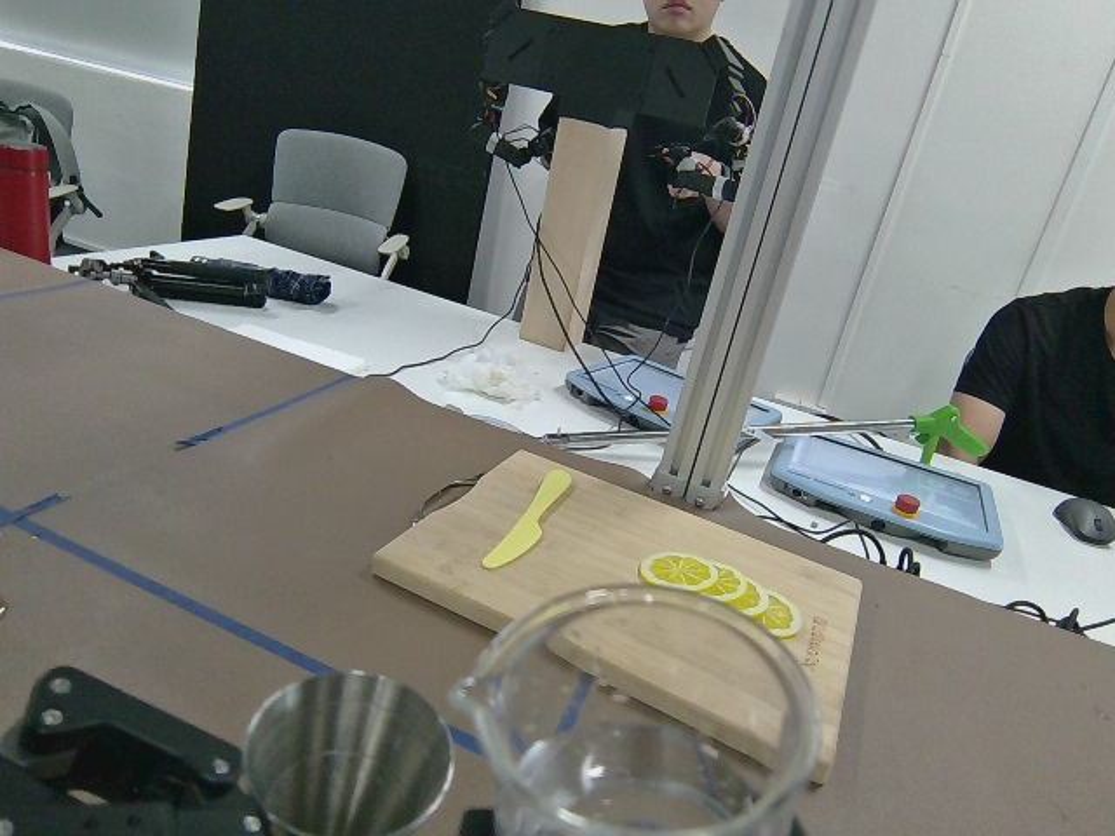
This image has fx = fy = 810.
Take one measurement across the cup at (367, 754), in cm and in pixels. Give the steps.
Actual size ≈ 5.0 cm
Endpoints: (244, 754), (452, 754)
Apparent size = 452 − 244 = 208 px
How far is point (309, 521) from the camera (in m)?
0.630
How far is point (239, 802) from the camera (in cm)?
21.5
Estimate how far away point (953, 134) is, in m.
2.263
